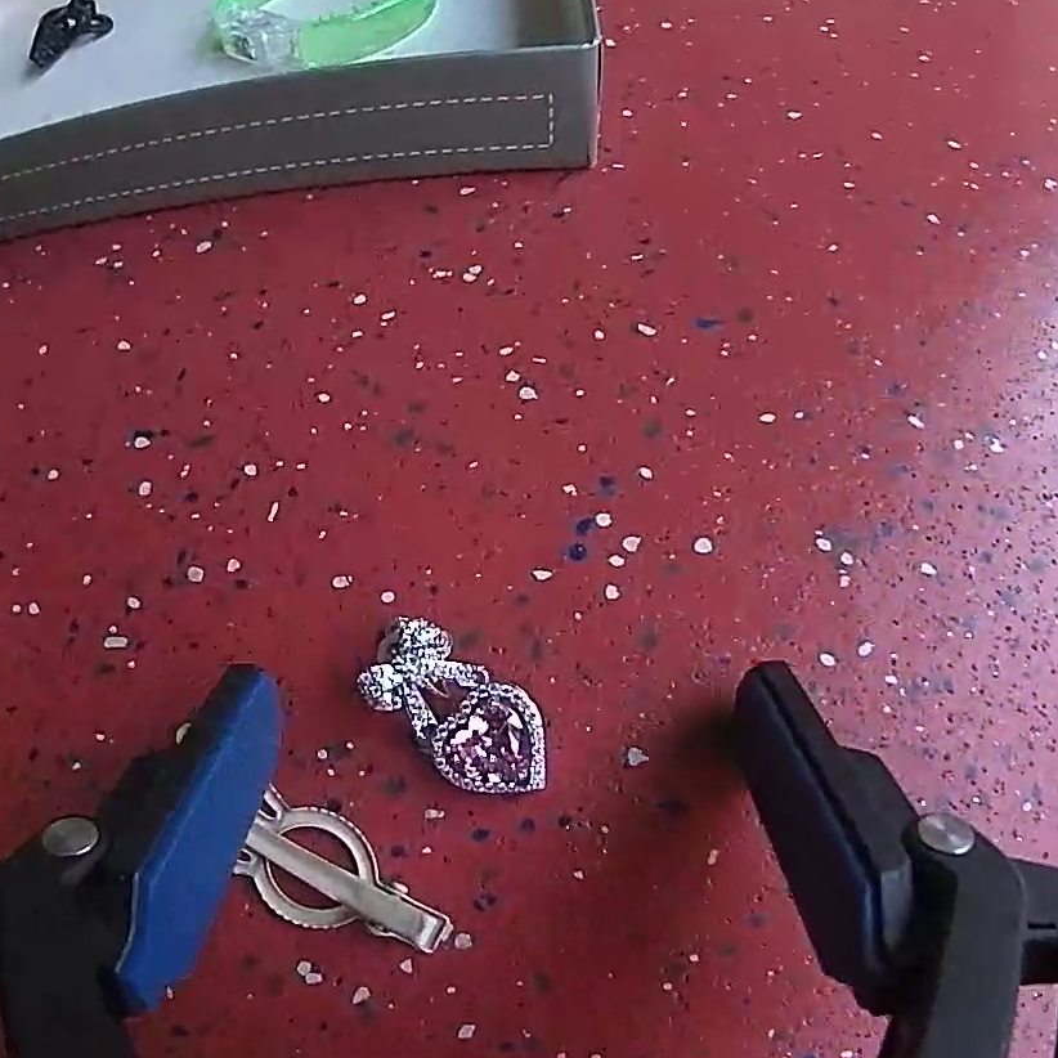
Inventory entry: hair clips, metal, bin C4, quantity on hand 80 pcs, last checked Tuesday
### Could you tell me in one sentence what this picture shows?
A two-fingered gripper is poised over a speckled surface with a sparkly heart-shaped piece of jewellery and a metal clip-like item on it, while a box holding a few small things sits nearby.

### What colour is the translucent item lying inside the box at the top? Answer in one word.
Green

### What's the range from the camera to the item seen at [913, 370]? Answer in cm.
15.6 centimeters

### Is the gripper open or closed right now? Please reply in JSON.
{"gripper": "open"}

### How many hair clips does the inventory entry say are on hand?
80 pcs

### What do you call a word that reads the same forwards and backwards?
A word that reads the same in both directions is called a palindrome.

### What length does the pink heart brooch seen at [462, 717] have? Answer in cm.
3.3 centimeters

